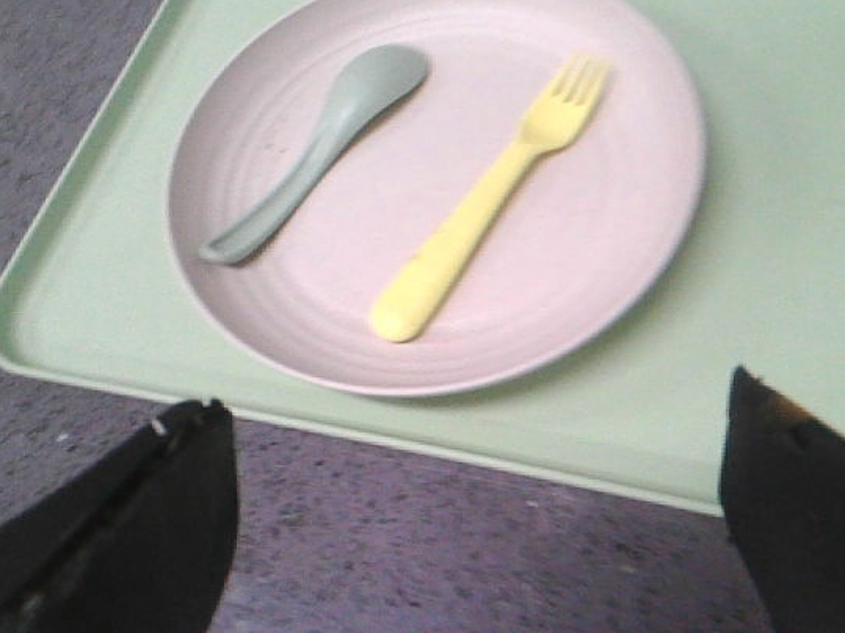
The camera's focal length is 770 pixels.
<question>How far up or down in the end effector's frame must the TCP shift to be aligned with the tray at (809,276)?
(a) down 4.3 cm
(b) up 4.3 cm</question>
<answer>(a) down 4.3 cm</answer>
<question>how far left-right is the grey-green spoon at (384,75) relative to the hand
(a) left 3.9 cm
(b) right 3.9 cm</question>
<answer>(a) left 3.9 cm</answer>
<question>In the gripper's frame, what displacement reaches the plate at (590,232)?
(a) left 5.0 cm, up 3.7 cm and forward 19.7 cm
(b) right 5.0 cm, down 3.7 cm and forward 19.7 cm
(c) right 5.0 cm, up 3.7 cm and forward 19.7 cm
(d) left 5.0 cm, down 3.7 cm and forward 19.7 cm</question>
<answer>(b) right 5.0 cm, down 3.7 cm and forward 19.7 cm</answer>
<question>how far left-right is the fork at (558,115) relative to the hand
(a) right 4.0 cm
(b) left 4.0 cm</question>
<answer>(a) right 4.0 cm</answer>
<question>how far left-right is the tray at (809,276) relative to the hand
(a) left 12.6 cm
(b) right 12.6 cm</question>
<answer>(b) right 12.6 cm</answer>
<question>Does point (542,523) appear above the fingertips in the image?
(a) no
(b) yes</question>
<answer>(a) no</answer>
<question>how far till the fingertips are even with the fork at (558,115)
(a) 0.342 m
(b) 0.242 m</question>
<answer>(b) 0.242 m</answer>
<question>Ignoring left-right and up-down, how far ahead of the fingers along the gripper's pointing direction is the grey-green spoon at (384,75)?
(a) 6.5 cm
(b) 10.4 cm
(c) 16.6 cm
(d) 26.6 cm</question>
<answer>(d) 26.6 cm</answer>
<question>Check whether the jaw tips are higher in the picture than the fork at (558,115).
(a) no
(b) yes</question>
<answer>(a) no</answer>
